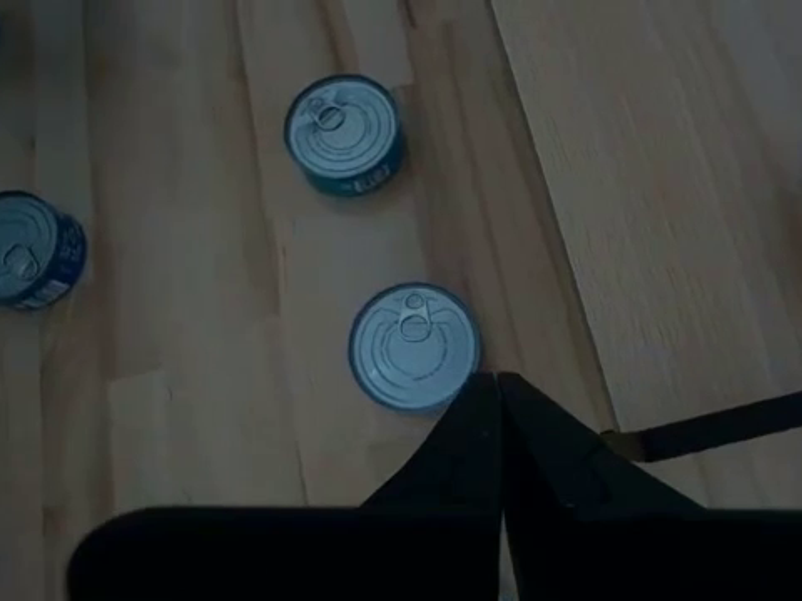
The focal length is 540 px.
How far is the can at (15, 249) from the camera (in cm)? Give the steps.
True size ≈ 8.3 cm
Opposite edges: (2, 304), (30, 194)
Size in pixels = √((30 - 2)² + (304 - 194)²) = 114 px
Distance = focal length · true size / size in pixels = 540 · 8.3 / 114 = 39.3 cm
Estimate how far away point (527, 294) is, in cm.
38.6
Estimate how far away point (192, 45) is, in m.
0.460
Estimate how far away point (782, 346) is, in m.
0.222
